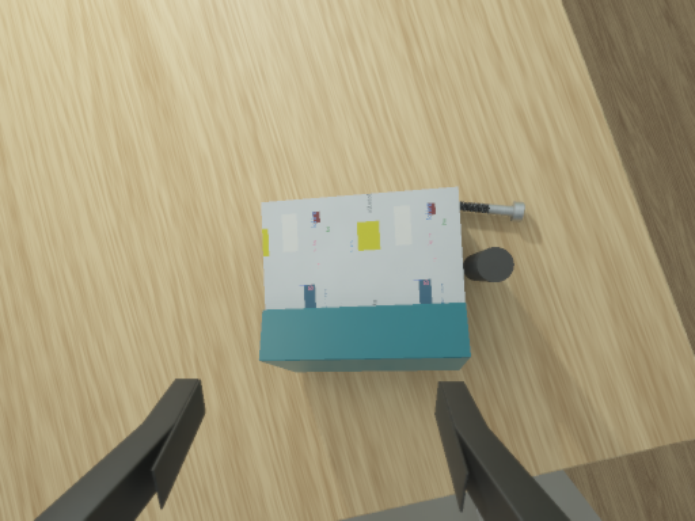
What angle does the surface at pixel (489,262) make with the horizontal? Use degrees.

0°

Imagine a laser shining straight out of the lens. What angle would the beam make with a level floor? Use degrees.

80°

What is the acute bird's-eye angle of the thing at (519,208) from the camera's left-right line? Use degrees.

7°

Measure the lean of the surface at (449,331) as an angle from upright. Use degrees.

72°

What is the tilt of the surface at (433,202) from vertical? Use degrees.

90°

